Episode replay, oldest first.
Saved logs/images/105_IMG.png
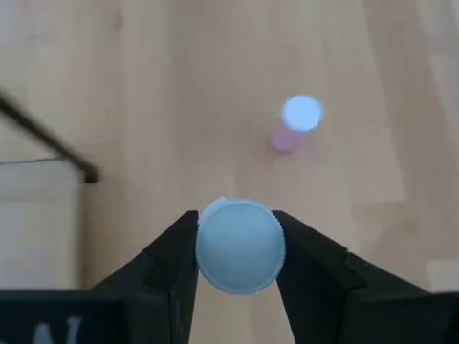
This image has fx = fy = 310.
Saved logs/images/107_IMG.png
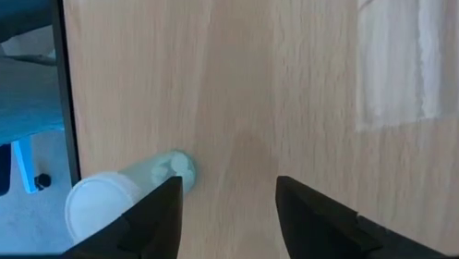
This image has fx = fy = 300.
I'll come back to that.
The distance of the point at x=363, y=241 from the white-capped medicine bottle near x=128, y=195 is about 6 cm.
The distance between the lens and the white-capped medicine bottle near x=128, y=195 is 8 cm.
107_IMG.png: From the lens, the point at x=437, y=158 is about 12 cm away.
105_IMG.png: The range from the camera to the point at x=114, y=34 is 29 cm.
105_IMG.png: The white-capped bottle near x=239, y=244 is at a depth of 9 cm.
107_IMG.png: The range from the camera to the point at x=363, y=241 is 6 cm.
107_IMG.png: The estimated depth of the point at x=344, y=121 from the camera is 13 cm.
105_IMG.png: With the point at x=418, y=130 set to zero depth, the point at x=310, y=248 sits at -21 cm.
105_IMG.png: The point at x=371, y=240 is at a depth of 26 cm.
